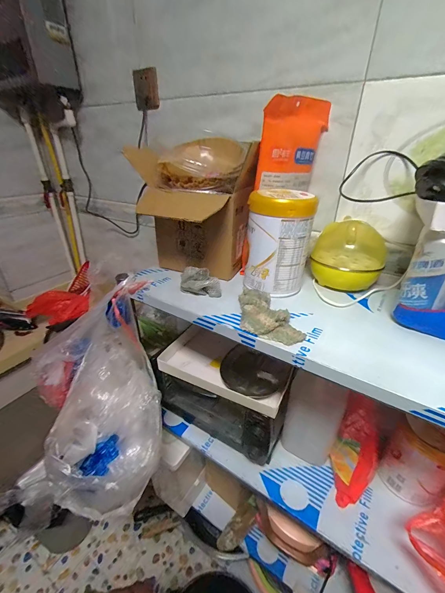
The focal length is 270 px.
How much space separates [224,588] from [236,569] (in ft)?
0.598

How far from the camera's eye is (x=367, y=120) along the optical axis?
1.758 feet

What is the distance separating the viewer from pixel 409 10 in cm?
45.5

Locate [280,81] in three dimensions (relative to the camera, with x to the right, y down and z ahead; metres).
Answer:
(0.137, -0.507, 0.634)

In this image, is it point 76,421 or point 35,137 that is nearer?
point 76,421

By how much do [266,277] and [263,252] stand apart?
5.2 cm

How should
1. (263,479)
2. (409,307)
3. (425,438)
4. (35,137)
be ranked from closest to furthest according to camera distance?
1. (409,307)
2. (425,438)
3. (263,479)
4. (35,137)

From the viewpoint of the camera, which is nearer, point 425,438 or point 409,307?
point 409,307

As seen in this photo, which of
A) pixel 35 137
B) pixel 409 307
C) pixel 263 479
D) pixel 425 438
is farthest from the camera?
pixel 35 137

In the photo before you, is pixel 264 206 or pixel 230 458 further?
pixel 230 458

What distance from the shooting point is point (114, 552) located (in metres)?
1.079

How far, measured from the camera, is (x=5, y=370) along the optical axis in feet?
3.131

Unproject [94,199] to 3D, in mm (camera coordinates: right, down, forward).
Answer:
(-504, -385, 1060)

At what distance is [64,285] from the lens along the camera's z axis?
1.425 meters

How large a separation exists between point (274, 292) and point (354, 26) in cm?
51.6

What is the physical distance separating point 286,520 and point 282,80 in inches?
42.98

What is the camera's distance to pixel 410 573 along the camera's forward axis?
1.677 feet

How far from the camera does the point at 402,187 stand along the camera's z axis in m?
0.565

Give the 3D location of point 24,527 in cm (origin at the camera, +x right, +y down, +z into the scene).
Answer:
(-75.4, 88.3, 102.5)

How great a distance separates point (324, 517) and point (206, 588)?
0.603m

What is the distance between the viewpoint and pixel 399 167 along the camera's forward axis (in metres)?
0.551

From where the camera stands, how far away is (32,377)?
104.2 cm

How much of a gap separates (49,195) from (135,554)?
1489 mm
